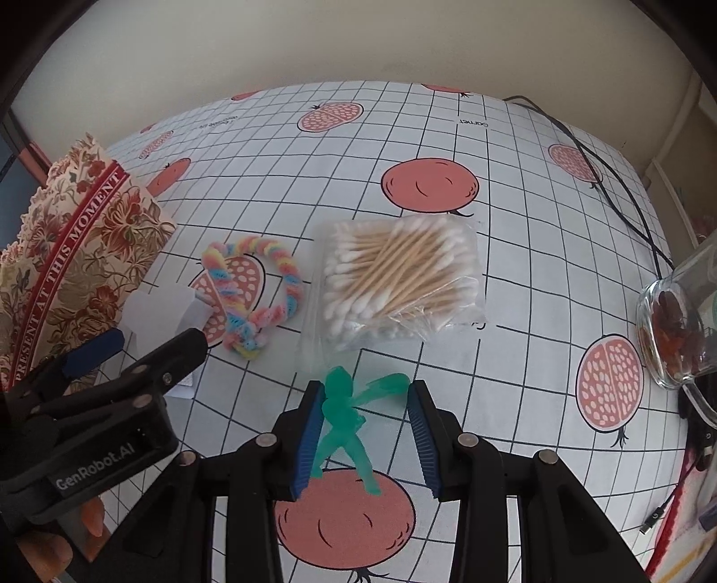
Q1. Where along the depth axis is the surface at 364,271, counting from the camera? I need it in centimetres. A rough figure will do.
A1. About 13 cm.

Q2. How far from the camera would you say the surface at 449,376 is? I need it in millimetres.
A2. About 131 mm.

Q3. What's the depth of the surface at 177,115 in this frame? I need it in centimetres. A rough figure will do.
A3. About 32 cm.

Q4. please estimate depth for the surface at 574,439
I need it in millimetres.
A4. About 108 mm.

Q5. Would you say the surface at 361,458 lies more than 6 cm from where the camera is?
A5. Yes.

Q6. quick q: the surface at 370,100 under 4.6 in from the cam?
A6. No.

